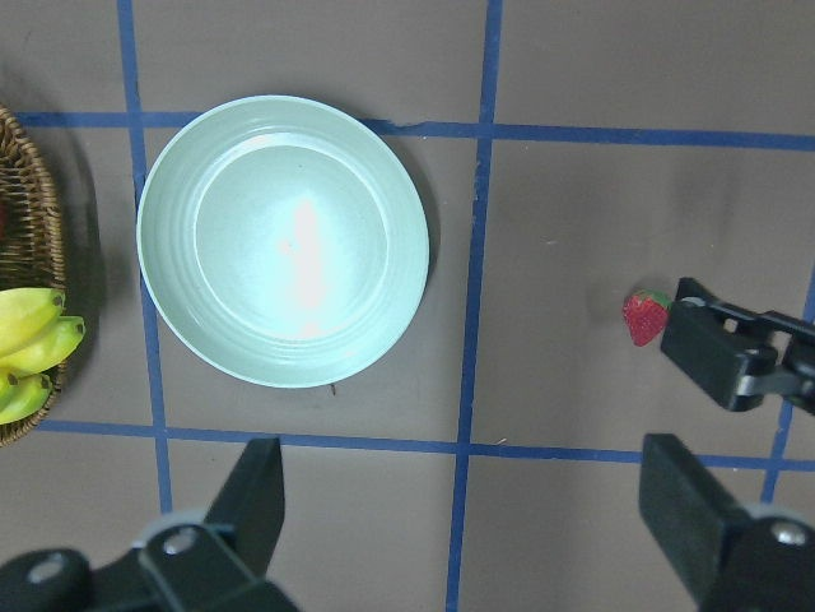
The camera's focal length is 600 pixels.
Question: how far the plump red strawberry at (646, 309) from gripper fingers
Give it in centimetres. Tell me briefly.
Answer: Around 28.2 centimetres, I'd say.

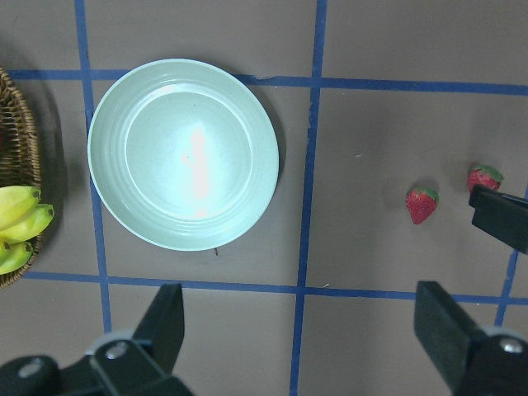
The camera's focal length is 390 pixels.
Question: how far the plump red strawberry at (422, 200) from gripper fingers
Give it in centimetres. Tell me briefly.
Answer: Around 28.0 centimetres, I'd say.

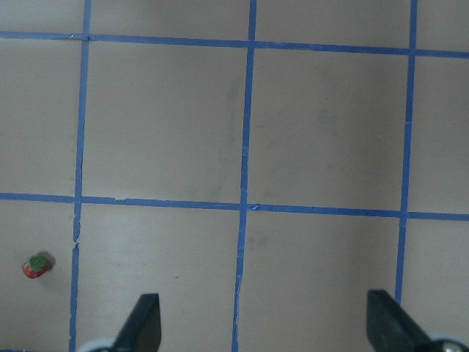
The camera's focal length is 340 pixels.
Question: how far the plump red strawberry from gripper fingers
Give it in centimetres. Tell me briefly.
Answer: Around 44.0 centimetres, I'd say.

